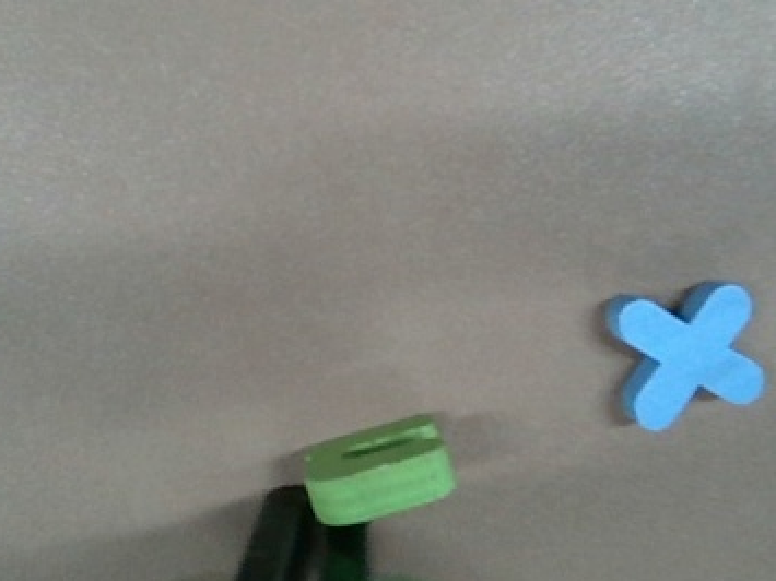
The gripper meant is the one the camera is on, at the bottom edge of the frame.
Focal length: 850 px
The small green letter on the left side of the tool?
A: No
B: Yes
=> A: No
